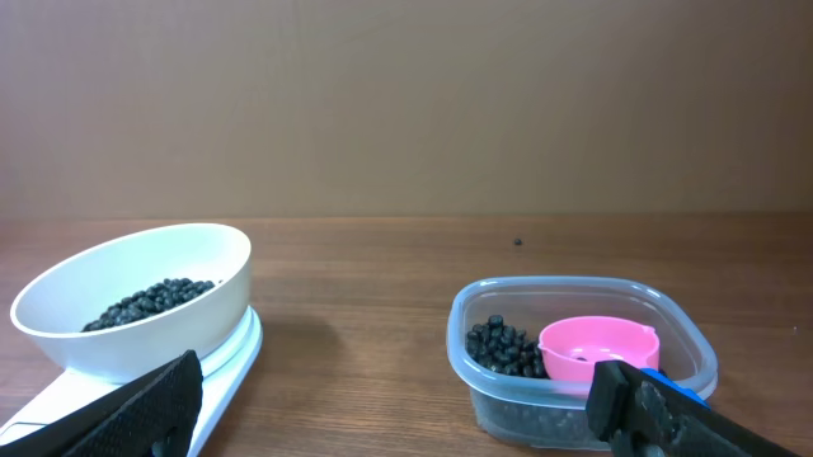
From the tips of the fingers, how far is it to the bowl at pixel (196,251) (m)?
The straight-line distance between the gripper tips and the bowl at pixel (196,251) is 0.37 m.
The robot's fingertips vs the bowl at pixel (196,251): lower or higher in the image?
The robot's fingertips are lower in the image.
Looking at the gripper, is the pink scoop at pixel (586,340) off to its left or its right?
To line up with the pink scoop at pixel (586,340), the gripper must shift right.
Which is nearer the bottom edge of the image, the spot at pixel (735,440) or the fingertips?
The spot at pixel (735,440) is closer to the bottom edge than the fingertips.
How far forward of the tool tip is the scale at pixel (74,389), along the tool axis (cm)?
Projected onto the approach axis, the distance from the fingertips to the scale at pixel (74,389) comes to 17 cm.
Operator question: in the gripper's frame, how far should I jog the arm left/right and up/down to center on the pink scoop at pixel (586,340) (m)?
The alignment correction needed for the pink scoop at pixel (586,340) in the gripper frame is 0.13 m right and 0.13 m down.
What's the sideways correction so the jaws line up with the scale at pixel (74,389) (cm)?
The sideways correction needed to align the end effector with the scale at pixel (74,389) is 26 cm left.
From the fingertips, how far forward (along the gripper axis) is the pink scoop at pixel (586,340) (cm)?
The approach-axis offset between the TCP and the pink scoop at pixel (586,340) is 17 cm.
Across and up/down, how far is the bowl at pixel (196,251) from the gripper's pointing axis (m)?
In the tool frame, pointing the fingers straight at the bowl at pixel (196,251) calls for a shift of 0.20 m left and 0.12 m down.
